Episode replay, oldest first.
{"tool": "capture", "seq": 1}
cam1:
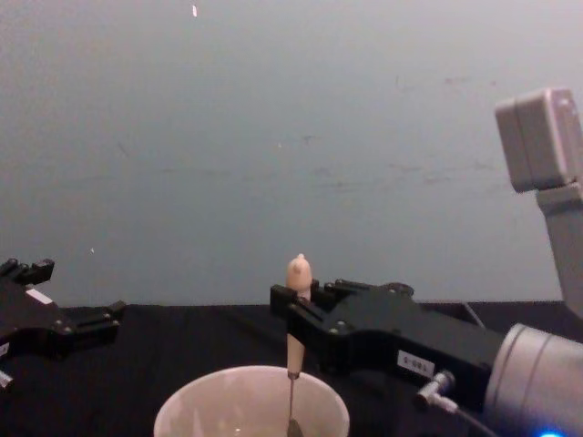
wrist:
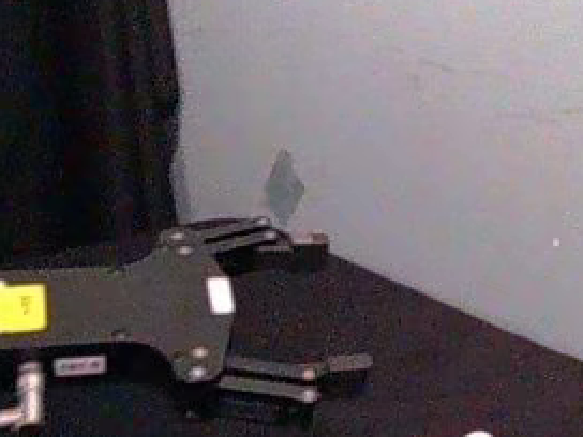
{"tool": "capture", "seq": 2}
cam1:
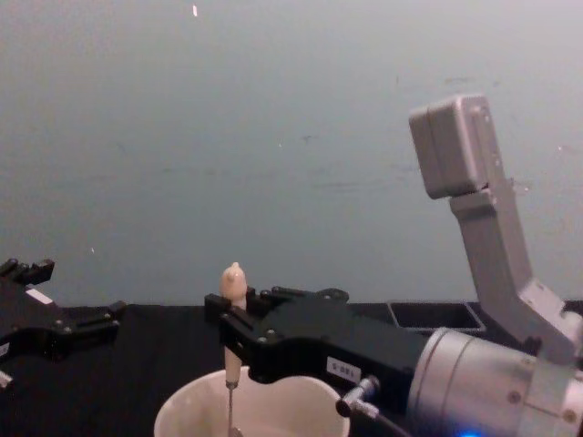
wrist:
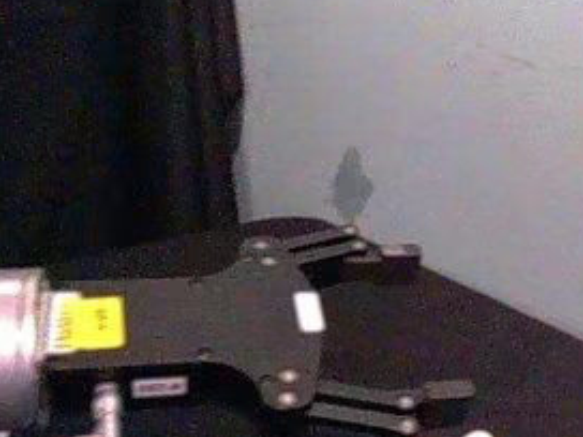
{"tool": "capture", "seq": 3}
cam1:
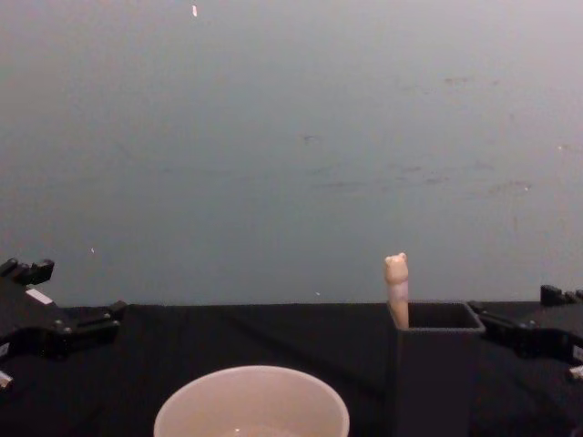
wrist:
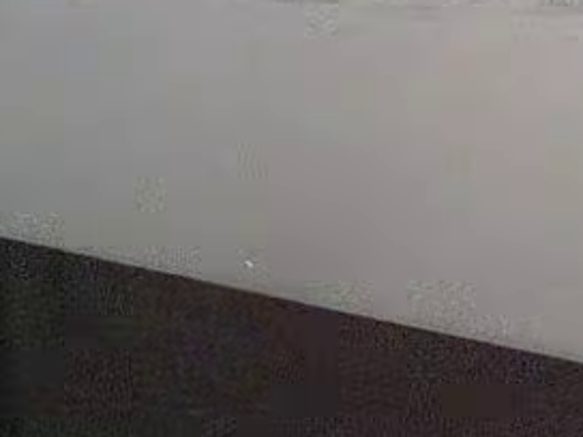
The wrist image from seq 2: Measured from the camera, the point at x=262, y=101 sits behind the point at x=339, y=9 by 16.0 cm.
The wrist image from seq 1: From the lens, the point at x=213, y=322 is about 34.0 cm away.
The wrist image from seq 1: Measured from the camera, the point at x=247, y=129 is 87.4 cm away.
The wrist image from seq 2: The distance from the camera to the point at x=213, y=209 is 97.9 cm.
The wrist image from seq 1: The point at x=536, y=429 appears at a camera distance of 47.6 cm.
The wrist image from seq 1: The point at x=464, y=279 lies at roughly 64.6 cm from the camera.
